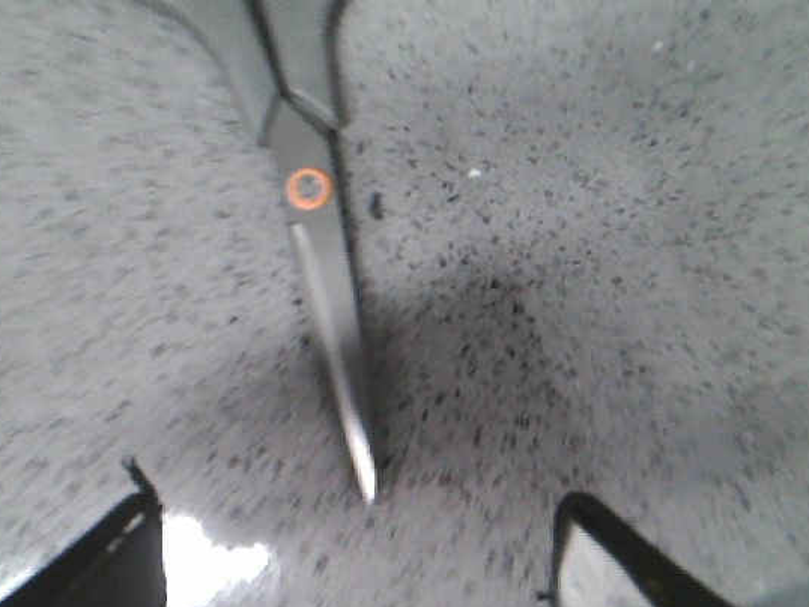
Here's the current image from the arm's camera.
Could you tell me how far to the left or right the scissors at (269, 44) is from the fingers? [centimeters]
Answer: 2.5 cm left
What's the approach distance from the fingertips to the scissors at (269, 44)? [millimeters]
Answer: 110 mm
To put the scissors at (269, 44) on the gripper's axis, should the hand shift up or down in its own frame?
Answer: up
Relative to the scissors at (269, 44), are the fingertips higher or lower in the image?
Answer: lower
